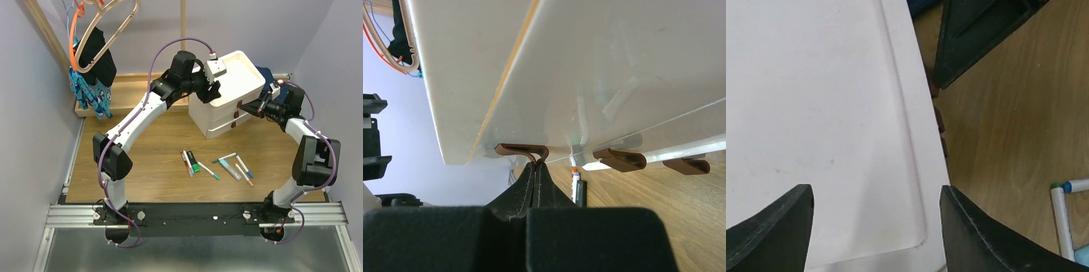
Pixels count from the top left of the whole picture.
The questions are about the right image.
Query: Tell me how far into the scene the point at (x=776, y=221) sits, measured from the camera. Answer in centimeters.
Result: 10 cm
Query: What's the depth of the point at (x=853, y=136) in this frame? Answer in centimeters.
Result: 23 cm
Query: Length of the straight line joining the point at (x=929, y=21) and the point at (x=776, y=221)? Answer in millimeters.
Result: 473 mm
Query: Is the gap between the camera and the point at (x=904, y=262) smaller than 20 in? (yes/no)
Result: yes
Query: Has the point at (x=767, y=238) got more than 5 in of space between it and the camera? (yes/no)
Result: no
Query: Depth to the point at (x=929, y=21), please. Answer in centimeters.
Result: 54 cm
